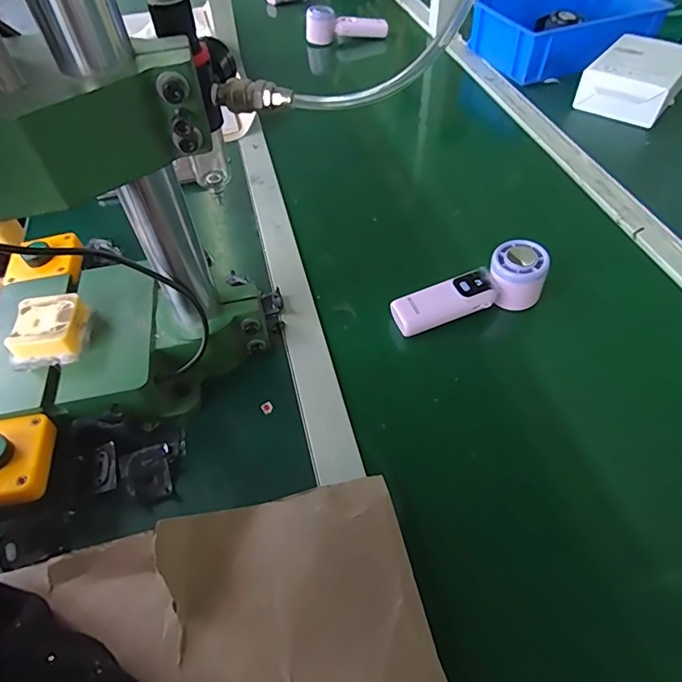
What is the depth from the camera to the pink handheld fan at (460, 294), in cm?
50.4
